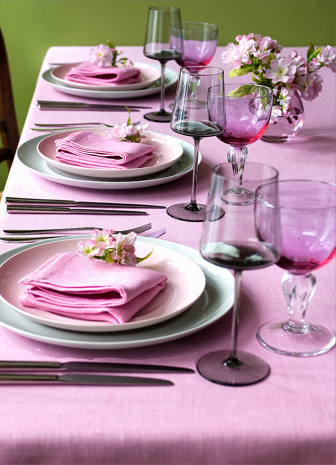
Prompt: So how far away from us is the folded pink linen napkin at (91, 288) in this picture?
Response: 0.93 meters.

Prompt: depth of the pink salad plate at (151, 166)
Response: 1.27 meters.

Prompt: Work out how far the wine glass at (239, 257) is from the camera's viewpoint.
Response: 0.87 meters.

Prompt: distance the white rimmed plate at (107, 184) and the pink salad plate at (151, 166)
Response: 0.08 meters.

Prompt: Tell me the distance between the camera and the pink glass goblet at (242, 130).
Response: 1.23 meters.

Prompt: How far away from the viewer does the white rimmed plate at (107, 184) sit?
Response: 1.23 meters.

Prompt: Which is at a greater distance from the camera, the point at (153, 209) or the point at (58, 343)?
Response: The point at (153, 209).

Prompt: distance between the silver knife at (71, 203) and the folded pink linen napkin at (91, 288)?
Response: 0.29 meters.

